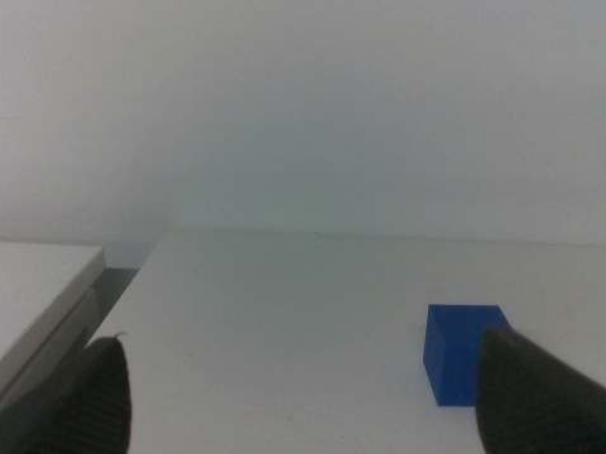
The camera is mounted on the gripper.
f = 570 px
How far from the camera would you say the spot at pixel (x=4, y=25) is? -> 0.576 m
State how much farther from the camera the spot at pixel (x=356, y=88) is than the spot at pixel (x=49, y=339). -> 0.083 m
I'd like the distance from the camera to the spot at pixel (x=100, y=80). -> 0.595 m
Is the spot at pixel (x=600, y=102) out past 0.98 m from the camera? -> No
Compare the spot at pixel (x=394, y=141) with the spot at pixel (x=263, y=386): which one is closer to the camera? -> The spot at pixel (x=263, y=386)
